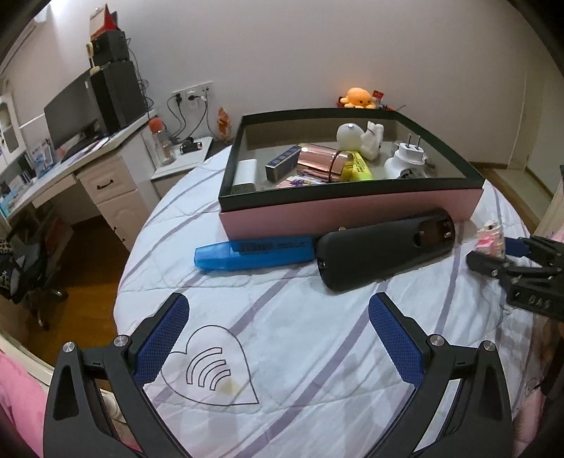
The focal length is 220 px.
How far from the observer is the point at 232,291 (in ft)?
0.54

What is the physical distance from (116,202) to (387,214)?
3.592 ft

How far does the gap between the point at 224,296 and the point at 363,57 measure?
57.86 inches

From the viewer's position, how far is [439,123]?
124.4cm

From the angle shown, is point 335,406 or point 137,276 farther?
point 137,276

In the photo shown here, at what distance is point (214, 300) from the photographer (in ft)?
0.52

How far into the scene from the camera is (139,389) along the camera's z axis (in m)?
0.04

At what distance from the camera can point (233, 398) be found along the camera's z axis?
0.343 feet

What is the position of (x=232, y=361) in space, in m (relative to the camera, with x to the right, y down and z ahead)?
(-0.029, 0.086, 0.123)

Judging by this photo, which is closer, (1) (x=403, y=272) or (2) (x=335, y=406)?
(2) (x=335, y=406)

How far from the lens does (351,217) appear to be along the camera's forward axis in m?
0.17

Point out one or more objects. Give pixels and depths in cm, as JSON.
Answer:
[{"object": "black case", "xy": [384, 254], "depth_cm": 15.2}, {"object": "pink box", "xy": [352, 215], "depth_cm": 17.3}]

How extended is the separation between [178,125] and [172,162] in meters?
0.30

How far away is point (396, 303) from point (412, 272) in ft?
0.12

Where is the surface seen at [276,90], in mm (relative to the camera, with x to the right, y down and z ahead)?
(1, -819, 1067)

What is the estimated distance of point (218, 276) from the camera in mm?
175

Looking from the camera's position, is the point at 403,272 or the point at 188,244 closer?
the point at 403,272

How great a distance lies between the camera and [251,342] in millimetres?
133
